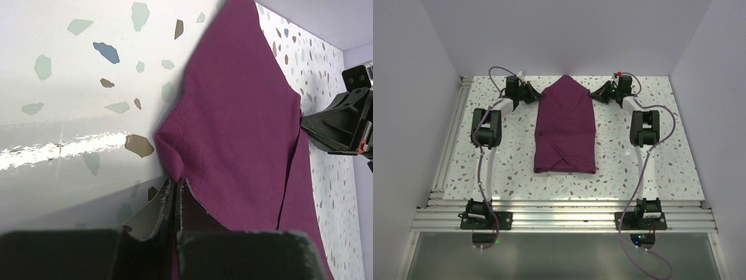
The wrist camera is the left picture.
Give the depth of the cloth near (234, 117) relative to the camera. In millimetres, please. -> 205
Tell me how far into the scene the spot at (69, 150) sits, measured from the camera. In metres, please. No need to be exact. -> 0.11
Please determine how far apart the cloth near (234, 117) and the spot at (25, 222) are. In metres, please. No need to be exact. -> 0.16
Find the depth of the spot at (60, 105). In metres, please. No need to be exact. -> 0.11
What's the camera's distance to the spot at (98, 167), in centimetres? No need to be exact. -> 12
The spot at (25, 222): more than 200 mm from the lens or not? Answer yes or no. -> No.
